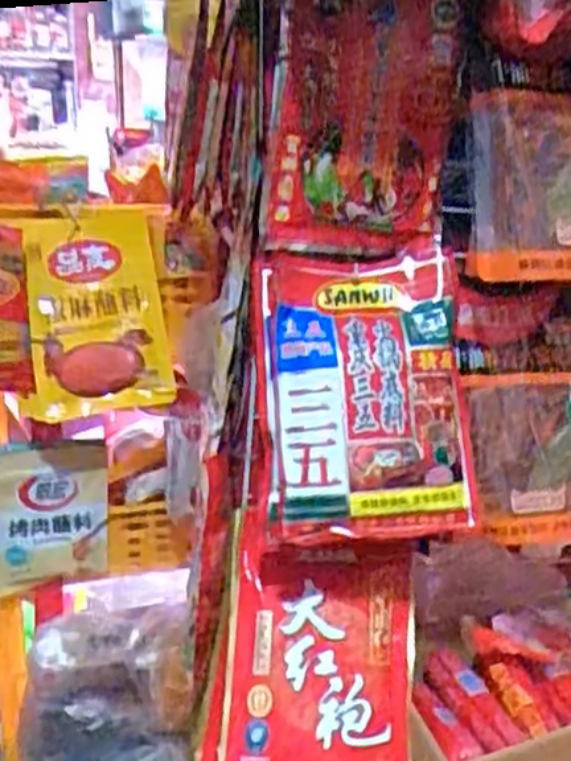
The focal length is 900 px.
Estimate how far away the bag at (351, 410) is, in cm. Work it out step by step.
Edges: (422, 238), (422, 538)
Real size ≈ 26.2 cm
Size in pixels = 538 - 238 = 300 px
Depth = focal length * real size / size in pixels = 900 * 26.2 / 300 = 78.6 cm
